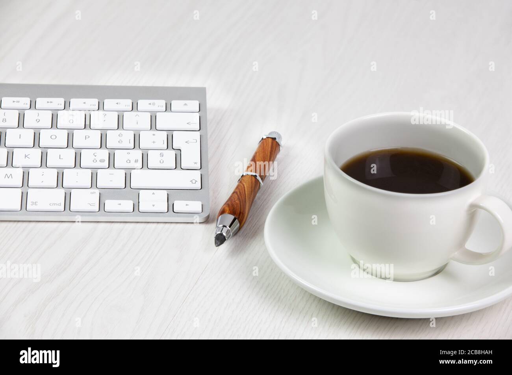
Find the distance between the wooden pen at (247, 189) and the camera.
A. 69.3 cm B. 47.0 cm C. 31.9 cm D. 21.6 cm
B. 47.0 cm
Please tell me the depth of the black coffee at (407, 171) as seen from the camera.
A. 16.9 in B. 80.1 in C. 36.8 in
A. 16.9 in
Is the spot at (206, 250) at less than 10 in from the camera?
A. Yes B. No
B. No
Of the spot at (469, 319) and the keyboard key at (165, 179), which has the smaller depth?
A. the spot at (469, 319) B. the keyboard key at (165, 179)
A. the spot at (469, 319)
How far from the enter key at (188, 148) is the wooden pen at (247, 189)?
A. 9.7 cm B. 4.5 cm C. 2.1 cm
B. 4.5 cm
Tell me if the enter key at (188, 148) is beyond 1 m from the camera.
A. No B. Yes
A. No
